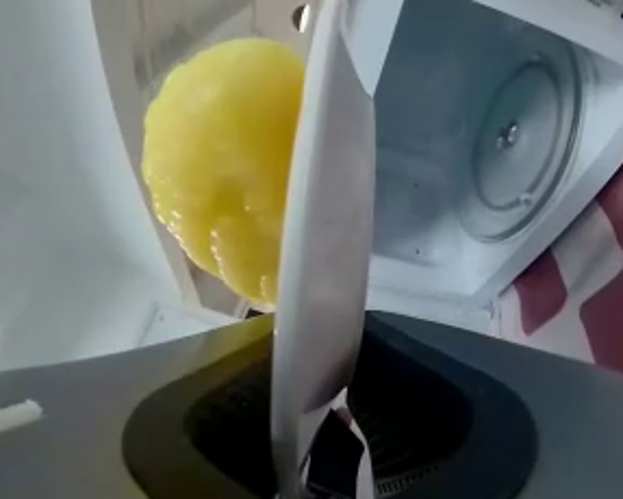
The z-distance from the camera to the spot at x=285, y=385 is 7.9 centimeters.
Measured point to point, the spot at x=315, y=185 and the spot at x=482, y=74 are 43.0 centimeters apart.
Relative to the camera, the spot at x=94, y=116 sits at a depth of 152.4 centimeters.
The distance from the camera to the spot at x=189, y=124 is 8.1 centimeters.
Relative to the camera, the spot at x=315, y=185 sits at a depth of 7.0 centimeters.
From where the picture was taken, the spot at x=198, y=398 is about 6.9 centimeters away.
